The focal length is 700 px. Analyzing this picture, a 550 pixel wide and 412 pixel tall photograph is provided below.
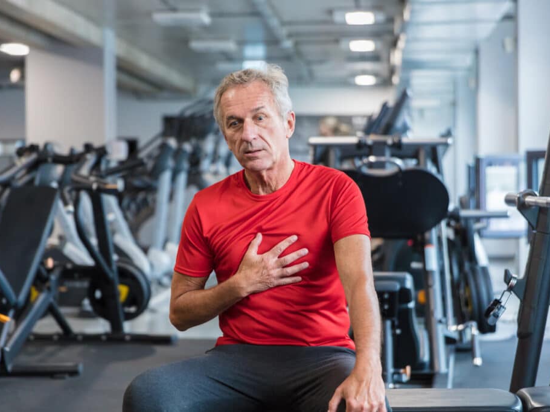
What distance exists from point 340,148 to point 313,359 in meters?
1.84

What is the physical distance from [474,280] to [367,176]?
917mm

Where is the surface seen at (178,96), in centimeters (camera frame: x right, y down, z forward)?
(-201, -227, 1455)

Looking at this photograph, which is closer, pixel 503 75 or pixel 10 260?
pixel 10 260

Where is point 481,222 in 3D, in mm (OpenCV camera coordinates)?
(1304, 107, 4394)

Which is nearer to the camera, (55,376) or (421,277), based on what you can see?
(55,376)

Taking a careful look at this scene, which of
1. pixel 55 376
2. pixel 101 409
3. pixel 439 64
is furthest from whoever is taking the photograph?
pixel 439 64

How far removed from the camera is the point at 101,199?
441 cm

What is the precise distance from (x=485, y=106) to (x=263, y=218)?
23.5 ft

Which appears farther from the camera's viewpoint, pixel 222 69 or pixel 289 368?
pixel 222 69

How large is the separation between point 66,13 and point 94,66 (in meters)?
1.04

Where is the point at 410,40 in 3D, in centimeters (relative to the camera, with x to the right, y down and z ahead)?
(149, -182, 766)

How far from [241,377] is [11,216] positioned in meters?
2.62

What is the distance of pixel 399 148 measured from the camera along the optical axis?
11.0ft

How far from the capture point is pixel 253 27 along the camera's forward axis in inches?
363

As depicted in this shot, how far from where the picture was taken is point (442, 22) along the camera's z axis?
22.0 feet

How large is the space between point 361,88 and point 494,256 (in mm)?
5822

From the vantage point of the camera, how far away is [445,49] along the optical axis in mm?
8343

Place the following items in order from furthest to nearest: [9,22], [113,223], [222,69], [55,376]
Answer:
[222,69]
[9,22]
[113,223]
[55,376]

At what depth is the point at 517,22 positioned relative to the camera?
5.07 meters

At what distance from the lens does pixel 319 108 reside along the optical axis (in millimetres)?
14089

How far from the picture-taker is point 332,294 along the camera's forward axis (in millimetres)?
1725

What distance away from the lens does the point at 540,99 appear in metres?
4.99
